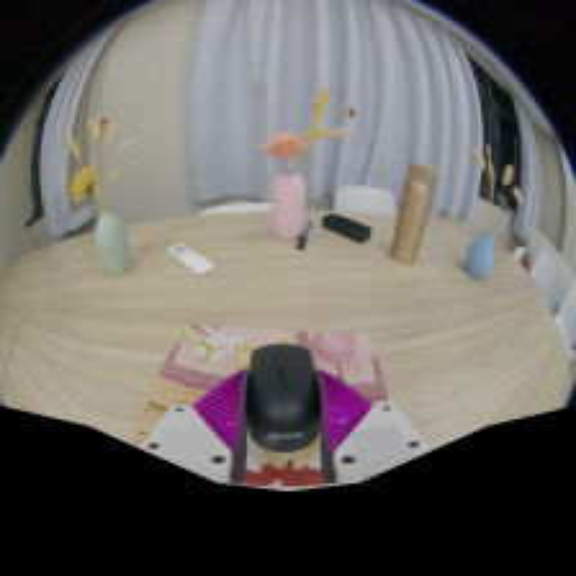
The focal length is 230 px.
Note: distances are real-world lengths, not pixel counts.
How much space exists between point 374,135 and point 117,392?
1250 mm

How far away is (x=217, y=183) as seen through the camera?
90.8 centimetres

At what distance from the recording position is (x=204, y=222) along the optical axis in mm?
583

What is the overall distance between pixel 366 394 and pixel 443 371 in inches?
4.83

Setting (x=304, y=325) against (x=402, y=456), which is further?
(x=304, y=325)

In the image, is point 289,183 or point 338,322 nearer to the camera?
point 338,322

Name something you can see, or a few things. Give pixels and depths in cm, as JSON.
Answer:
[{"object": "green vase", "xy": [111, 243], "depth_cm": 31.7}, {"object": "mouse", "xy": [279, 402], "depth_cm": 11.5}, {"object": "tan bottle", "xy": [412, 217], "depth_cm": 37.3}, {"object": "pink vase", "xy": [289, 201], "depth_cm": 42.6}, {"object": "counter", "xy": [155, 322], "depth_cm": 28.4}]

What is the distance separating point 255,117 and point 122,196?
795 mm

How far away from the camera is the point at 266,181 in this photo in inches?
32.99

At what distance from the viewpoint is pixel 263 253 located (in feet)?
1.46

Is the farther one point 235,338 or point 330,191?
point 330,191

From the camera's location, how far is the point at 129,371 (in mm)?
213

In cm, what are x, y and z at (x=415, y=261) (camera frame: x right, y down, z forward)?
(27.7, -5.7, 43.5)

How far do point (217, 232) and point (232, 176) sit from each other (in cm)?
52.7

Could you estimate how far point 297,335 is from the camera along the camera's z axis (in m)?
0.28

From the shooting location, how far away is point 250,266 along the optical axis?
1.335ft

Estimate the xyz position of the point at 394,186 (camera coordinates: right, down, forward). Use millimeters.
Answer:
(569, -540, 1021)

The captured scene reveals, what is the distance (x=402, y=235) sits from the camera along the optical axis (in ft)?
1.33
